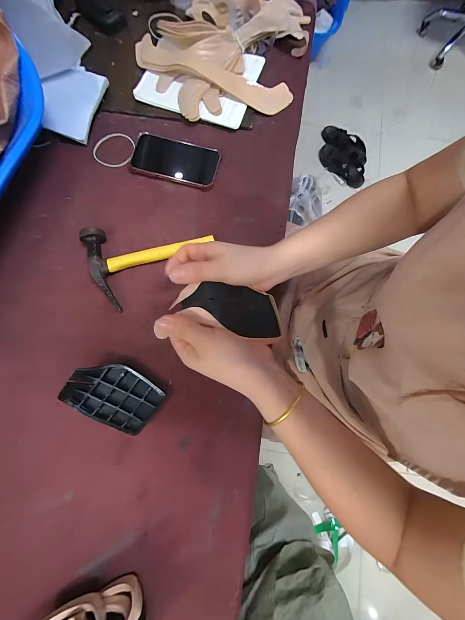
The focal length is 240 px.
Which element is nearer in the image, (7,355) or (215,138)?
(7,355)

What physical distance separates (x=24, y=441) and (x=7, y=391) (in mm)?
77

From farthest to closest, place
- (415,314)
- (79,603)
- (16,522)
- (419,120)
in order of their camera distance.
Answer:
1. (419,120)
2. (16,522)
3. (79,603)
4. (415,314)

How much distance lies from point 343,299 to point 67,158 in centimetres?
52.5

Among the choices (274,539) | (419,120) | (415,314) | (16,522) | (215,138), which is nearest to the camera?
(415,314)

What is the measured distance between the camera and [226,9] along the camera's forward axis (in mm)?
458

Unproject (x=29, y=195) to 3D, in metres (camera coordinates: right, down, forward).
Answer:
(-0.346, -0.194, 0.407)

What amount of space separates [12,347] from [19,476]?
181 millimetres

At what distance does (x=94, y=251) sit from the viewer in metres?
0.36

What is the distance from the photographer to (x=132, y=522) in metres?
0.32

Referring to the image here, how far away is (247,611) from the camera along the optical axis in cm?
57.4

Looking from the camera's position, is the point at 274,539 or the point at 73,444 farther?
the point at 274,539

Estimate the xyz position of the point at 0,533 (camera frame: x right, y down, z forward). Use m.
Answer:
(-0.306, 0.296, 0.316)

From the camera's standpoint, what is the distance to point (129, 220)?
1.316 feet

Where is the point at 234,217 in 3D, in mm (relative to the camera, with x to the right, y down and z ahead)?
(3, -158, 407)

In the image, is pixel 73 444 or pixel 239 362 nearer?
pixel 239 362

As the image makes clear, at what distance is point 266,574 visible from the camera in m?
0.63

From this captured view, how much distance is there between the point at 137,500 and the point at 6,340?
30.3cm

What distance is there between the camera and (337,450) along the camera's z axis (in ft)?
0.75

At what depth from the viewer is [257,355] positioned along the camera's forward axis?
0.24 metres

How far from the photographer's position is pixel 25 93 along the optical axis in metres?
0.35

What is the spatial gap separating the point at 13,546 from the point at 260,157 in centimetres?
68.1

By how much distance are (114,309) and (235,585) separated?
41.6 cm
